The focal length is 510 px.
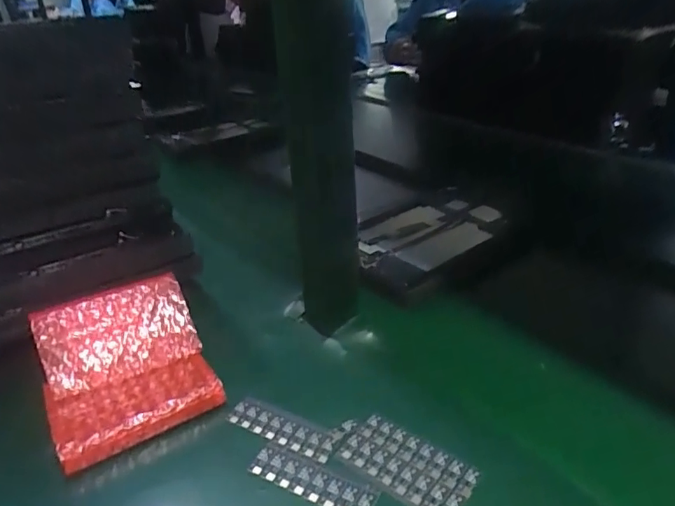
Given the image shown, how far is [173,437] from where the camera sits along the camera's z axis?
0.406 metres

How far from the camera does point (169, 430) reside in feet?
1.335

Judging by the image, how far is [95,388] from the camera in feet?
1.374

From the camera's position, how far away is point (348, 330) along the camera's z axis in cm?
49.4

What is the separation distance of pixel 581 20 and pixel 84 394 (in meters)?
1.045

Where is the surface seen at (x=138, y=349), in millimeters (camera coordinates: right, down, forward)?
(-171, 83, 439)

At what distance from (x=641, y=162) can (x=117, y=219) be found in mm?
790

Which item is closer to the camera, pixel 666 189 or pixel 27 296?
pixel 27 296

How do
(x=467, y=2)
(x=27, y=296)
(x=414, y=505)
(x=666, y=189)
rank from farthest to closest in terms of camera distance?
(x=467, y=2), (x=666, y=189), (x=27, y=296), (x=414, y=505)

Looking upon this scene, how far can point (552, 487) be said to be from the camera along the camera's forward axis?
35.8 centimetres

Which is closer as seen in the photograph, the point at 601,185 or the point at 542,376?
the point at 542,376

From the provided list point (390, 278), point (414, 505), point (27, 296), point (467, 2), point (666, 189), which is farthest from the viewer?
point (467, 2)

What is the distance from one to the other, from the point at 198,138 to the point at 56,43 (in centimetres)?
59.9

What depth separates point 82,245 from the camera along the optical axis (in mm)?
472

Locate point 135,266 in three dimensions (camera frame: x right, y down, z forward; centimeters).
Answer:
(-19.9, 1.3, 50.3)

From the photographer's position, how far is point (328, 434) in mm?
394

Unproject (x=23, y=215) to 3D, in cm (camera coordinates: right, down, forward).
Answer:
(-26.9, -3.2, 43.7)

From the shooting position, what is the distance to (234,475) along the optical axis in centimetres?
37.0

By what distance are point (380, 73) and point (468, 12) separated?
0.396 meters

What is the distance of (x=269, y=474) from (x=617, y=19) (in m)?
0.957

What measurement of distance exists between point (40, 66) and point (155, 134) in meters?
0.525

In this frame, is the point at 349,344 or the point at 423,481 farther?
the point at 349,344

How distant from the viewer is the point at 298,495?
0.352 metres
